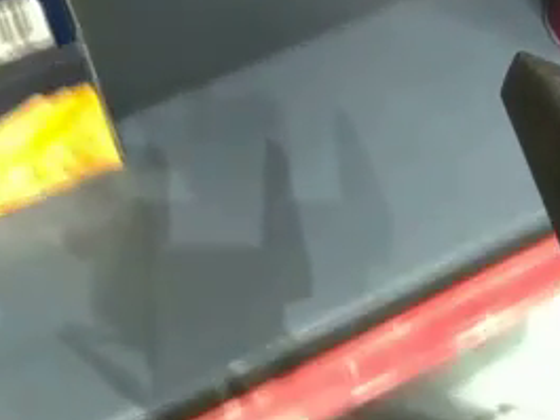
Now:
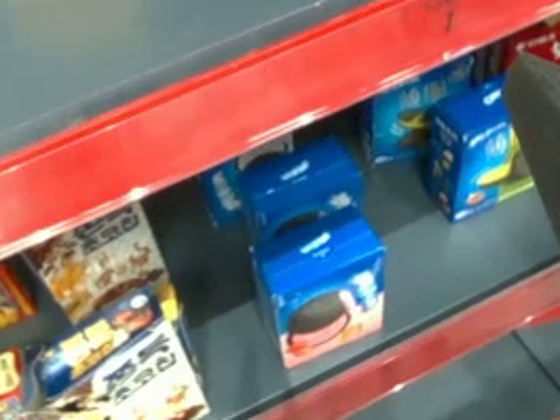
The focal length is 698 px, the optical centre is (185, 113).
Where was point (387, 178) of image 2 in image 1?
hidden
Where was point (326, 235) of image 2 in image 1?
hidden
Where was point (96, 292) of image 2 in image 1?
hidden
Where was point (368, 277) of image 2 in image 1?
hidden
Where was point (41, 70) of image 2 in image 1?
[32, 384]
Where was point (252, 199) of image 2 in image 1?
hidden
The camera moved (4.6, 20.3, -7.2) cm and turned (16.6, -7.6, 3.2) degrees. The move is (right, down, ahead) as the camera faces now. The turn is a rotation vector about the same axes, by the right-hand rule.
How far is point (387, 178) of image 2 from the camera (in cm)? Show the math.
Same point in image 1: hidden, so can't triangulate
Depth by eye ~ 73.0 cm
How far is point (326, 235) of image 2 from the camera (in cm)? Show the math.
Same point in image 1: hidden, so can't triangulate
Depth by eye ~ 53.6 cm
